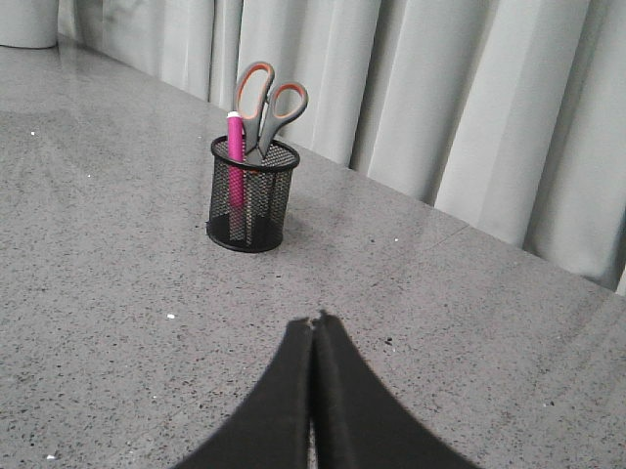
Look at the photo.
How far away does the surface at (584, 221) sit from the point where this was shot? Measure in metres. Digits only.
0.594

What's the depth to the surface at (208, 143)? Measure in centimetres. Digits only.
74.5

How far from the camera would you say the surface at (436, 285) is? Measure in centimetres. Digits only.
51.0

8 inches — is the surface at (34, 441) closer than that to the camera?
No

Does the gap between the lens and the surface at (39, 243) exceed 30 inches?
No

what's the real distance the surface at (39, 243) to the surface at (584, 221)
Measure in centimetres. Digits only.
60.1

